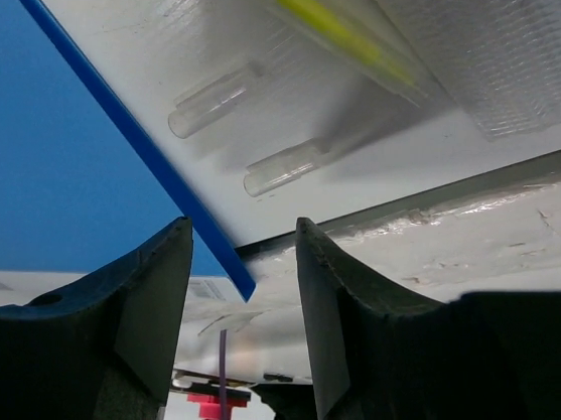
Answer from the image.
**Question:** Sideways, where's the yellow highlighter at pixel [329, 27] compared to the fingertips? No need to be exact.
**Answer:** Right by 2 centimeters.

